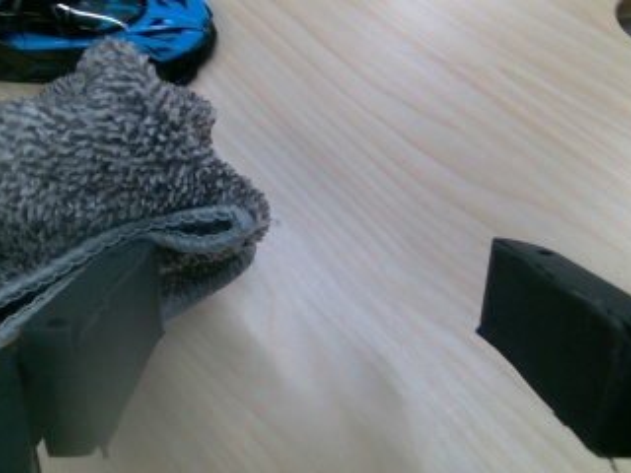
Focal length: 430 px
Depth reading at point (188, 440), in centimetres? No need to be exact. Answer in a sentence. The estimated depth of point (188, 440) from the camera is 15 centimetres.
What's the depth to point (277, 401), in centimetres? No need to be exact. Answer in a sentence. Point (277, 401) appears at a camera distance of 16 centimetres.
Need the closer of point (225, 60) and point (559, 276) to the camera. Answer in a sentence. Comparing how far point (225, 60) and point (559, 276) are from the camera, the nearer is point (559, 276).
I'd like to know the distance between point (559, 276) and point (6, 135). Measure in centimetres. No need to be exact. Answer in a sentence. The estimated distance from point (6, 135) to point (559, 276) is 11 centimetres.
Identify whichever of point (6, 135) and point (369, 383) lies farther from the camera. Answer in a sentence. When point (6, 135) and point (369, 383) are compared by camera distance, the farther is point (369, 383).
